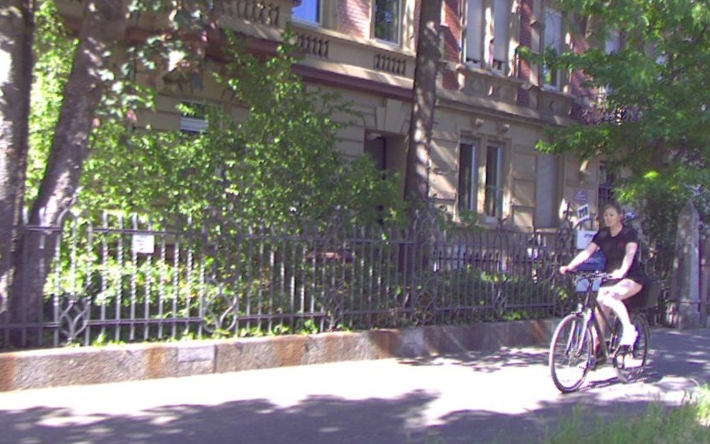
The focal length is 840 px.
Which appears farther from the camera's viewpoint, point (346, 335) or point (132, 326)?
point (346, 335)

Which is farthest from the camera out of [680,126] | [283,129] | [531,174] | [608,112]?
[608,112]

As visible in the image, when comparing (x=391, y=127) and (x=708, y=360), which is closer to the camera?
(x=708, y=360)

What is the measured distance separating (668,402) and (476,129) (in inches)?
523

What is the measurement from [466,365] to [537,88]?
1392 centimetres

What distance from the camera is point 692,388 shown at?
7229mm

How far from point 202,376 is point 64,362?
1.24 meters

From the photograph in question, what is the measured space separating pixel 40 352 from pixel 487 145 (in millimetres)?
17040

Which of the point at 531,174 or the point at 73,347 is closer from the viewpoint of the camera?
the point at 73,347

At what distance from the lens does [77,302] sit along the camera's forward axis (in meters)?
6.97

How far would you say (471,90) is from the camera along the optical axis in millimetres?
19601

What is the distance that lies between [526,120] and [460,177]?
2.94 meters

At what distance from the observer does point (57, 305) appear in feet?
21.6

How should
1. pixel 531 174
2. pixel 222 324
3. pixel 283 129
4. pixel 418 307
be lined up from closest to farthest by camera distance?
pixel 222 324
pixel 418 307
pixel 283 129
pixel 531 174

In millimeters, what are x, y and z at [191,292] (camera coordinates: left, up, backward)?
(1606, -662, -8049)

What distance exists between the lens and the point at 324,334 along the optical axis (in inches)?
333

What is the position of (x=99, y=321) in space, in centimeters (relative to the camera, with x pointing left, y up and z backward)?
(218, -82, -692)

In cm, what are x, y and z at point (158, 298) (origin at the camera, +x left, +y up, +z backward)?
(187, -70, -779)

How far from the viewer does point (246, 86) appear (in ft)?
37.0

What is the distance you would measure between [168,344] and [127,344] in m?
0.41

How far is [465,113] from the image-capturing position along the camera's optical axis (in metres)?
19.5

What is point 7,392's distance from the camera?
19.6 ft

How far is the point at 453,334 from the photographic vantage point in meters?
9.96
